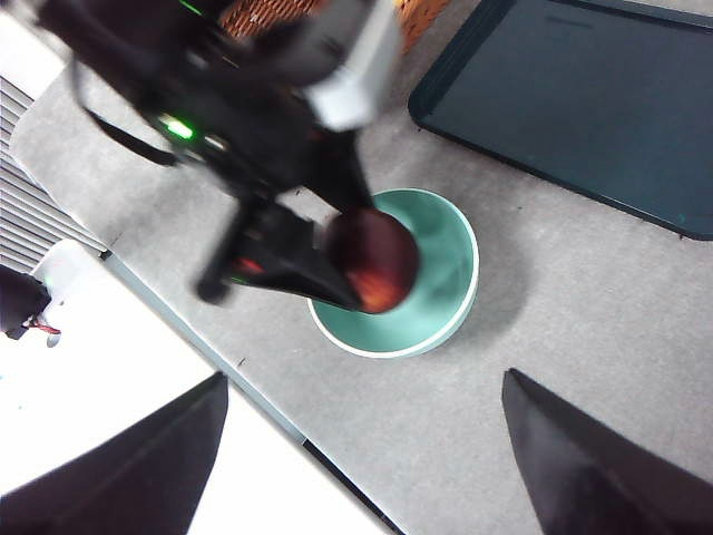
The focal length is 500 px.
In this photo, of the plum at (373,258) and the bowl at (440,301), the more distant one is the bowl.
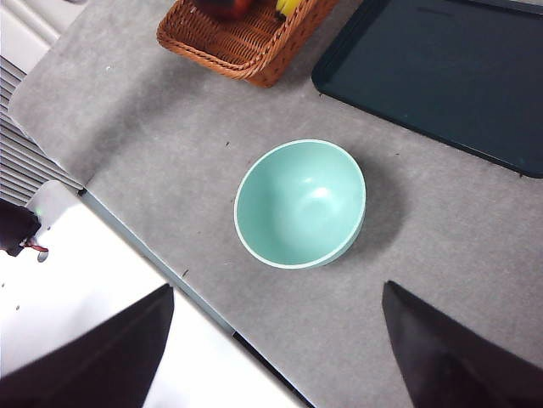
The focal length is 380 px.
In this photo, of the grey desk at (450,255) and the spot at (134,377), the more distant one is the grey desk at (450,255).
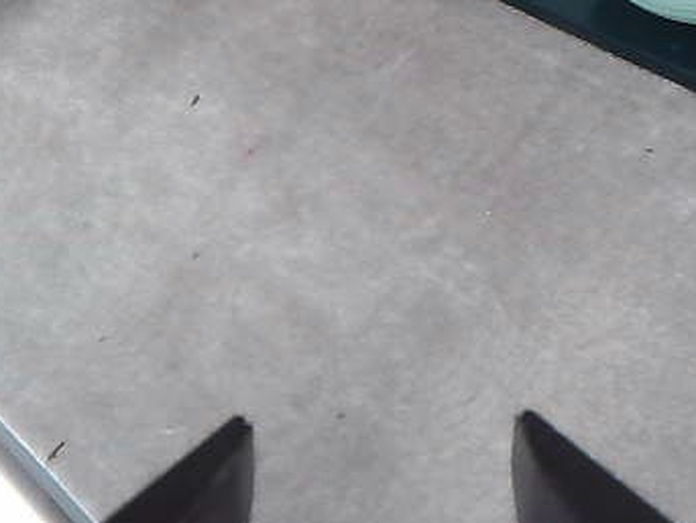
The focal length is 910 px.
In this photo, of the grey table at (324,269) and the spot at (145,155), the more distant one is the spot at (145,155).
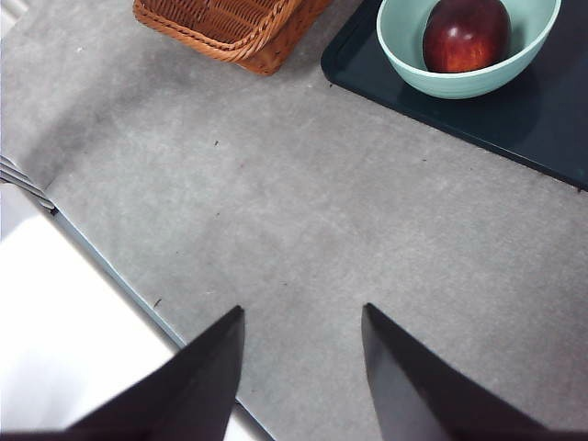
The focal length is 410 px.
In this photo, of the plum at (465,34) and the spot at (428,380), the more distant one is the plum at (465,34).
